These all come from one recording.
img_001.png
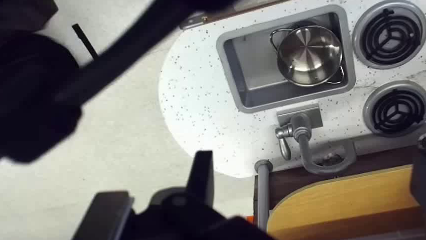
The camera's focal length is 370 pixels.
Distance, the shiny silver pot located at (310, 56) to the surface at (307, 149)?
0.191m
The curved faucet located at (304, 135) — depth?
0.721m
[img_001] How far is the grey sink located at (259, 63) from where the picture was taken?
0.781m
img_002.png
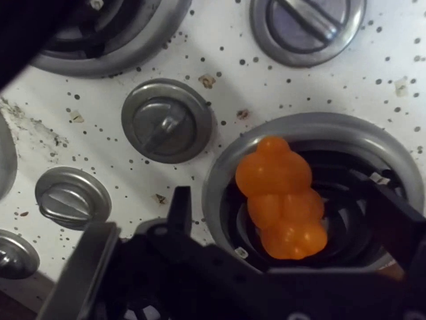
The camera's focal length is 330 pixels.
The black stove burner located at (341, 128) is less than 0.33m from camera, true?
yes
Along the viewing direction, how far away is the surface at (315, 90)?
0.175m
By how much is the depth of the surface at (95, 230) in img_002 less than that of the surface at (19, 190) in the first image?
1.333m
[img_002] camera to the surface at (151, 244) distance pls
0.107m
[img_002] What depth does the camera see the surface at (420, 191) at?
0.184m
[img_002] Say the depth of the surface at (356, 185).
0.178m
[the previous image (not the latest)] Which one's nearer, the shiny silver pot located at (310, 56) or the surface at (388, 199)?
the surface at (388, 199)
